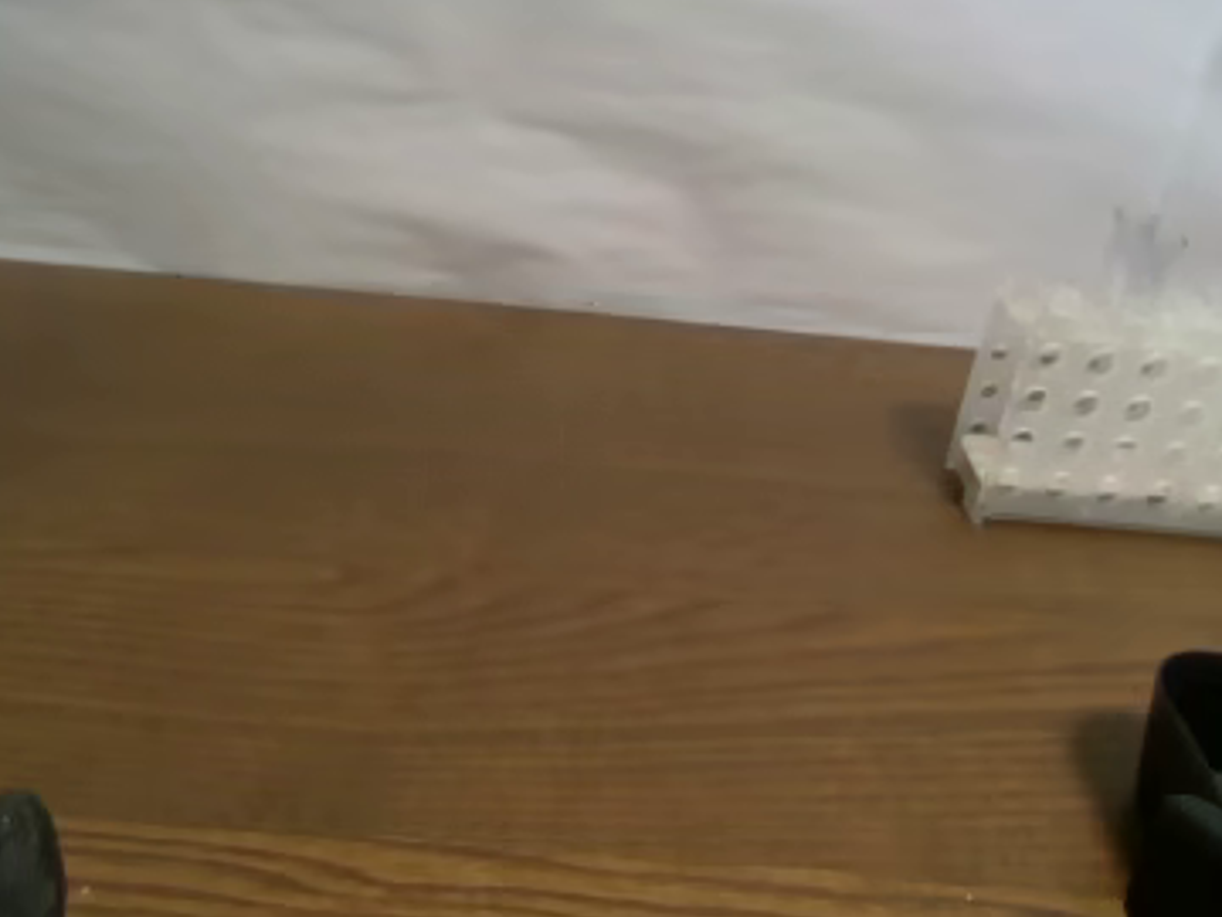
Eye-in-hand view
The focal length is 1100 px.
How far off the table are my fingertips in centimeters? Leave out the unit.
17.2
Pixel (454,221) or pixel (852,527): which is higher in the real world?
pixel (454,221)
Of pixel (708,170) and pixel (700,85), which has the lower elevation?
pixel (708,170)
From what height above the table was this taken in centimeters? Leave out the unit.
25.1
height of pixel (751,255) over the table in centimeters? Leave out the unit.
4.3
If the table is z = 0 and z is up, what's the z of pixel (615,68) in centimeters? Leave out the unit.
13.7
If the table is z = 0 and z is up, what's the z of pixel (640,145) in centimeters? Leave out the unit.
9.9
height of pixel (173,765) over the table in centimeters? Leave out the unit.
0.0
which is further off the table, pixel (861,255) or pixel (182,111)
pixel (182,111)
